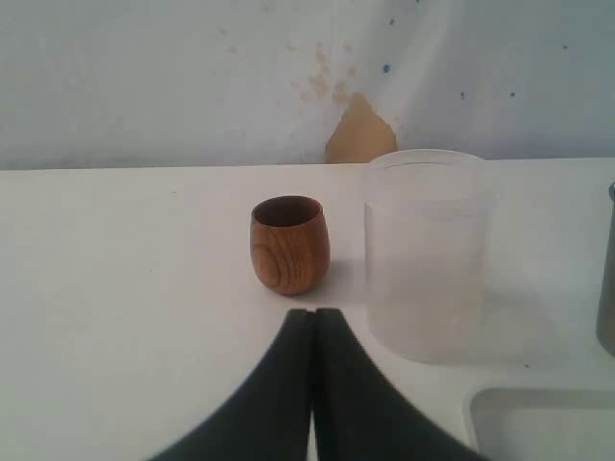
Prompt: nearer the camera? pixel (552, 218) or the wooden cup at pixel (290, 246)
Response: the wooden cup at pixel (290, 246)

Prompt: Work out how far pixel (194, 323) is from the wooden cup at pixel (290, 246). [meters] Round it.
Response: 0.11 m

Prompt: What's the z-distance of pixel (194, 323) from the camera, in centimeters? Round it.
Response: 42 cm

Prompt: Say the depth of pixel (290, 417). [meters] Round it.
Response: 0.07 m

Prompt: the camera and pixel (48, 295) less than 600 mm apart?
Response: yep

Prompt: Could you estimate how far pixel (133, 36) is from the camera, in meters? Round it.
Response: 0.65 m

